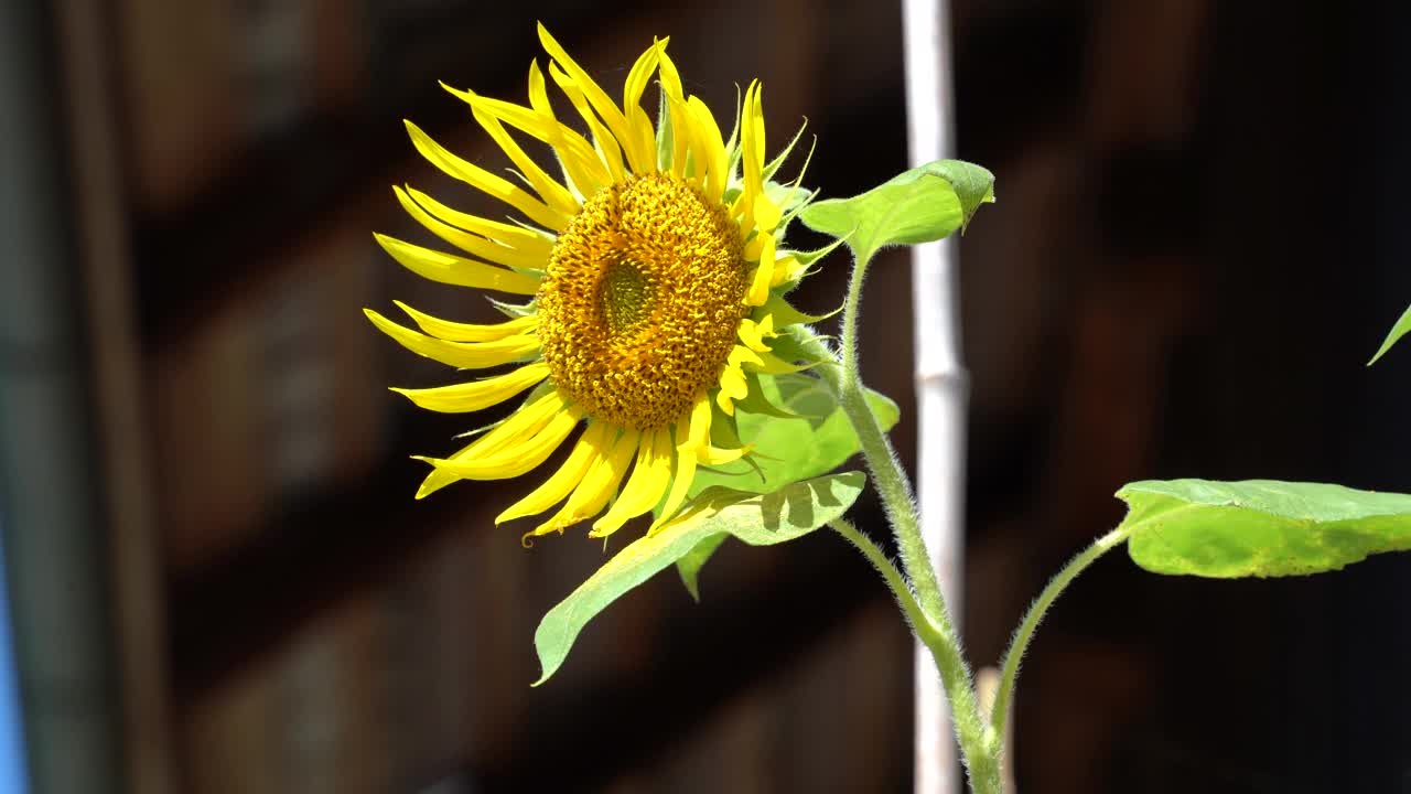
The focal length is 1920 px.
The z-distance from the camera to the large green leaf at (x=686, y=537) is 0.519m.
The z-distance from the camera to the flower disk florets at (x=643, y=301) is 0.565m.
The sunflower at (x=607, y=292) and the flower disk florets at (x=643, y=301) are 0.012m apart.
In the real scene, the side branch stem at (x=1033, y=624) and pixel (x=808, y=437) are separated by 0.102m, point to point.
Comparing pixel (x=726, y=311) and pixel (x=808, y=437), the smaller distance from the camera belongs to pixel (x=726, y=311).
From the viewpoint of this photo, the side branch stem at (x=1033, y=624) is 0.588m away.
